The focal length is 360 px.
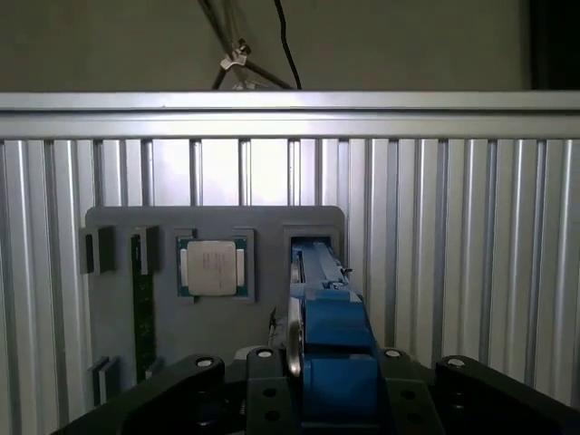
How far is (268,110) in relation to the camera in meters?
0.285

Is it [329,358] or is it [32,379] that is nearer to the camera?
[329,358]

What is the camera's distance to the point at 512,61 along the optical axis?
1065mm

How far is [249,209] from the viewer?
0.281 metres

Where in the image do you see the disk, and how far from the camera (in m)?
[330,330], 0.116 m

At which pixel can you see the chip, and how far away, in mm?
[215, 268], 270 mm

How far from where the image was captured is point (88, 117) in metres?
0.286

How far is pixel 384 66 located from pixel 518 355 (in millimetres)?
965

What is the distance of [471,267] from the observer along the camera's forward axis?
293mm

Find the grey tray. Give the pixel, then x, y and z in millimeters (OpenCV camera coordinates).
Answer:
(113,317), at (-141, 76, 286)

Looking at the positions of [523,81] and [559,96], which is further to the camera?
[523,81]

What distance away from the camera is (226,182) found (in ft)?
0.942

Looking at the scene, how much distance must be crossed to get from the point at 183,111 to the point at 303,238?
139mm

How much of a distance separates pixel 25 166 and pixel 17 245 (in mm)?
65

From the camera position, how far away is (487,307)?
0.296 metres

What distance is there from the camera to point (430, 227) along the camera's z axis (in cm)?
29.1

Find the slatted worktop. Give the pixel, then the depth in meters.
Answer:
(471, 227), 0.292 meters

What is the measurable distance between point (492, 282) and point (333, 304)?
0.755ft

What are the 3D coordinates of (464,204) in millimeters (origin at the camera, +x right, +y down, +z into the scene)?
(143, -15, 292)

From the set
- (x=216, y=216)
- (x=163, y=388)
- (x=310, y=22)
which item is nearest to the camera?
(x=163, y=388)

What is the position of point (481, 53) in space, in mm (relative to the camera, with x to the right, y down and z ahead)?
(577, -507, 1066)
